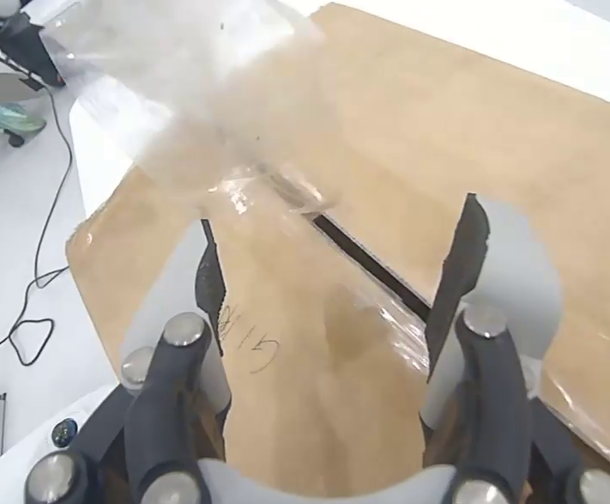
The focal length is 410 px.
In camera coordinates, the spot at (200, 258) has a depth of 108 millimetres.
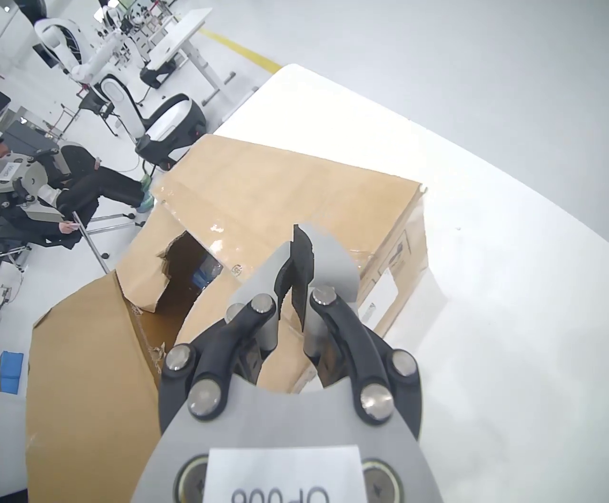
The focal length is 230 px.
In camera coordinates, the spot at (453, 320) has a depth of 230 millimetres.
